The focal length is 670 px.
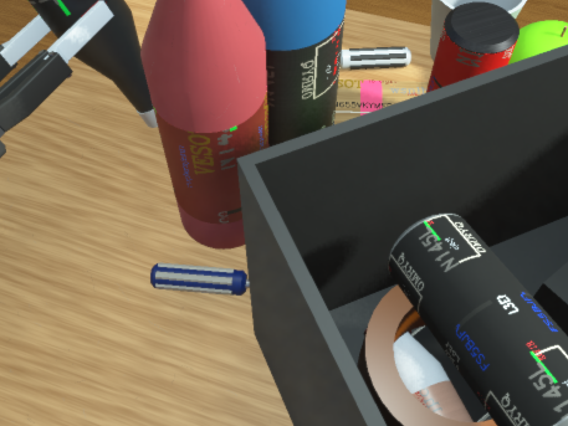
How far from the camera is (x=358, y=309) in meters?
0.511

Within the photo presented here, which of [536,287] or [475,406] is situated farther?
[536,287]

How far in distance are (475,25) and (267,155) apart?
0.809ft

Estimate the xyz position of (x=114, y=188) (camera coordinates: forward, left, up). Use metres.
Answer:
(0.574, 0.146, 0.021)

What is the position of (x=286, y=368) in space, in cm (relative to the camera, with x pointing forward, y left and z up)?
(40.3, -0.1, -9.3)

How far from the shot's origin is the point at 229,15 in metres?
0.367

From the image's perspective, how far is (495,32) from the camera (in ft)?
1.581

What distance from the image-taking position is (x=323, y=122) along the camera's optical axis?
53.1 cm

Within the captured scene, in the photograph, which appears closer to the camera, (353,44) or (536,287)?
(536,287)

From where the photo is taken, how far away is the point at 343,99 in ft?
2.052

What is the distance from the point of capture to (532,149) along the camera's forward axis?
427 mm

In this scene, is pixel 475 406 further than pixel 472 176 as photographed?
Yes

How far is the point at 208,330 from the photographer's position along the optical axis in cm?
50.5

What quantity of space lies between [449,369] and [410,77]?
28.8 centimetres

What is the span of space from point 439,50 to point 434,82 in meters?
0.030

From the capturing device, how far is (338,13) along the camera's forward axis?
44.5cm

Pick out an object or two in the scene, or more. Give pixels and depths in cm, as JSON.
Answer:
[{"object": "can", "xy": [505, 345], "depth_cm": 32.2}, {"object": "screwdriver", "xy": [199, 278], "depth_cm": 50.5}]

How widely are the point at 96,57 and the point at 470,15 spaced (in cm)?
28.2
